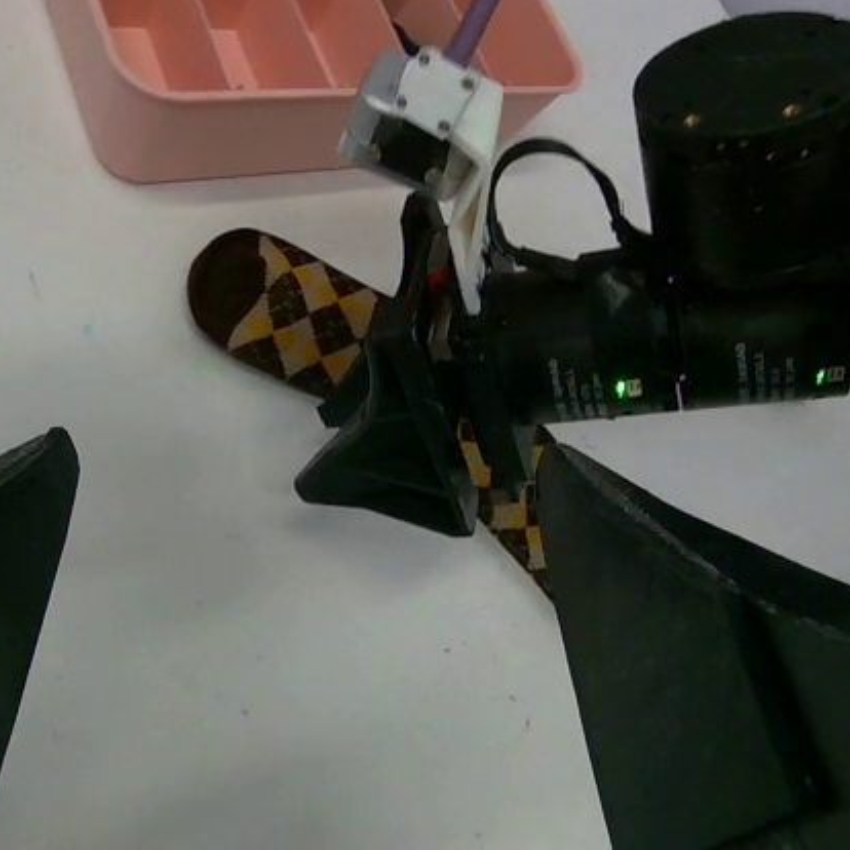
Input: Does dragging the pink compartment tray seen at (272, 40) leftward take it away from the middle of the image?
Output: yes
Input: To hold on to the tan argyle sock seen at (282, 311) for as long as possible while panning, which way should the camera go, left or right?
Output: left
